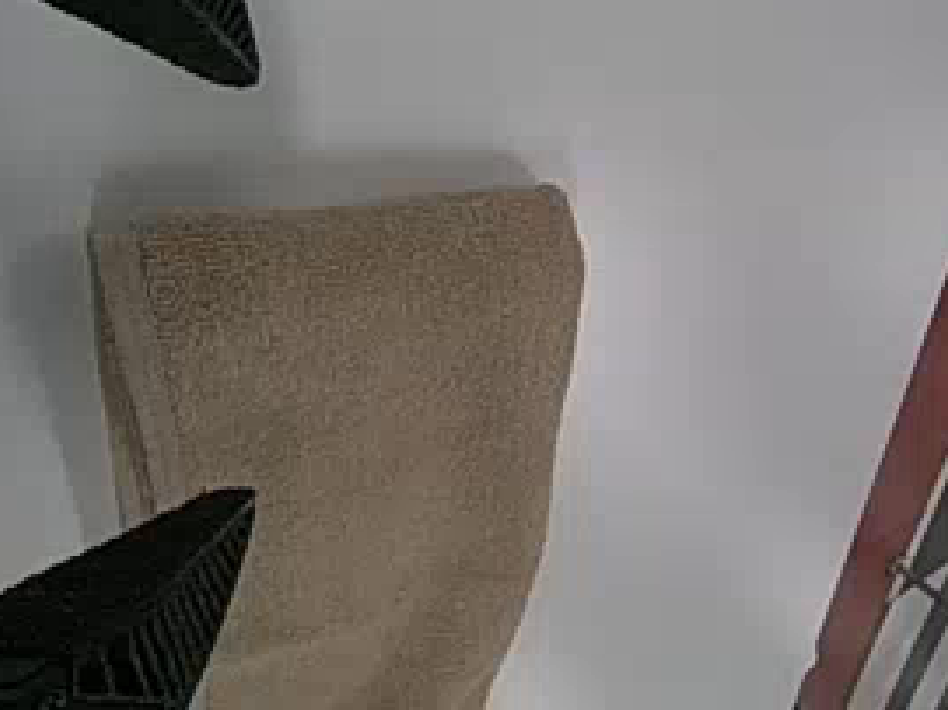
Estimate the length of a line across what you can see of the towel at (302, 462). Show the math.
Real size ≈ 16.7 cm
Opposite edges: (118, 476), (554, 445)
Apparent size = √((554 - 118)² + (476 - 445)²) = 437 px
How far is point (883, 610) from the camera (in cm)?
348.6
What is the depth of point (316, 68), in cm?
23.5
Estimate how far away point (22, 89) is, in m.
0.194
